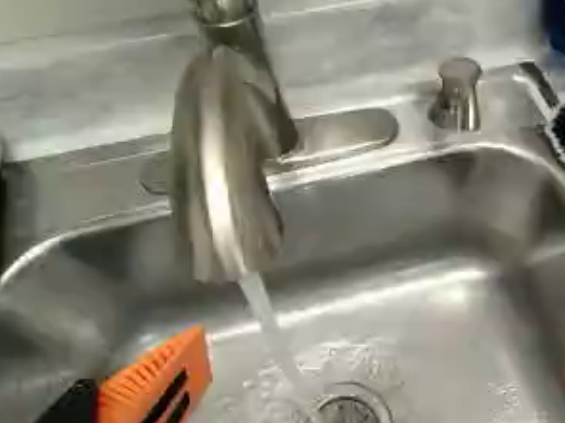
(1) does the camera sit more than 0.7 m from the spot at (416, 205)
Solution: no
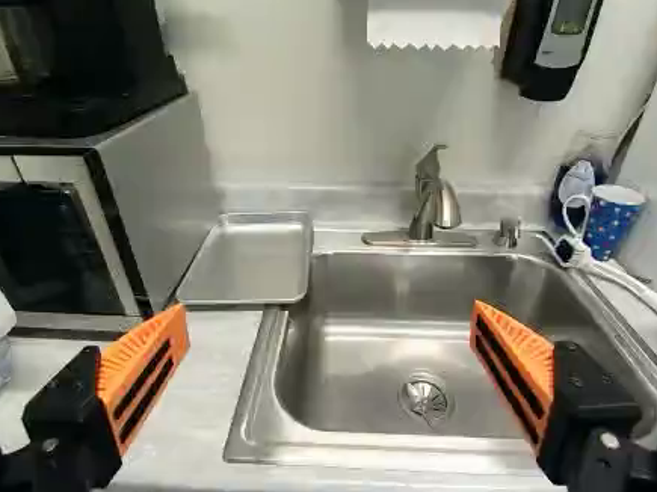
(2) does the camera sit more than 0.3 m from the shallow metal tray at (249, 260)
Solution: yes
